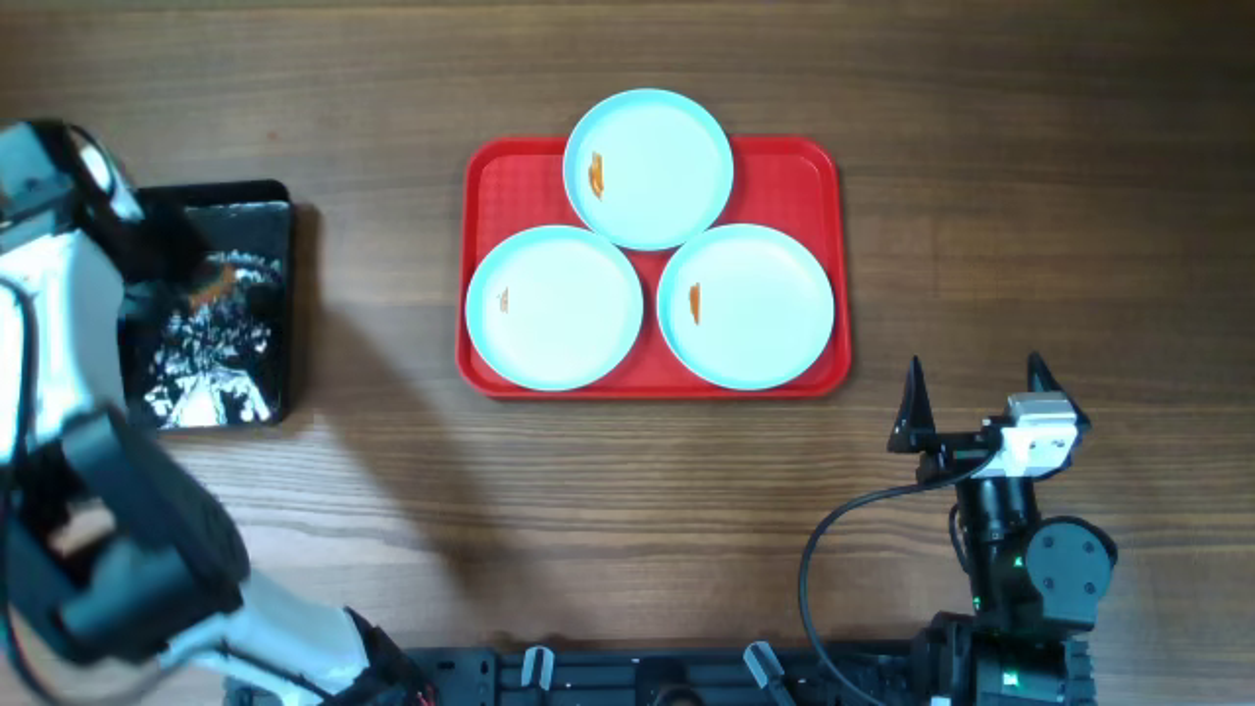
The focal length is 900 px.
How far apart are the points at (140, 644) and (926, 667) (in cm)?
55.7
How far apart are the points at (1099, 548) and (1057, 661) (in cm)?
10.2
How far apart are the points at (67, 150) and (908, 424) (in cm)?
66.6
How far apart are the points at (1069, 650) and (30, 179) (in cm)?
81.2
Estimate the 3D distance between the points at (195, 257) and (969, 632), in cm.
68.7
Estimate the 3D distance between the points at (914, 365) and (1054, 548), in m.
0.191
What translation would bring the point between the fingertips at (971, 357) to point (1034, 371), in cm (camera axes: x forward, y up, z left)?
-0.9, -1.1, -4.8
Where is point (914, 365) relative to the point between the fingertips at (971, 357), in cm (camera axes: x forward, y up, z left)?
-1.2, -0.6, 5.1
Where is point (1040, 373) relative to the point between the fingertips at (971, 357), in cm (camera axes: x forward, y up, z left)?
-2.0, -1.3, -4.8
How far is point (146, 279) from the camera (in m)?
0.719
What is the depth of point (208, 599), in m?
0.487
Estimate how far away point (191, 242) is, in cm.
75.9
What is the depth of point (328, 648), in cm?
63.5
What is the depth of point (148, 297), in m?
0.760
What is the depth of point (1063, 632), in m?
0.610
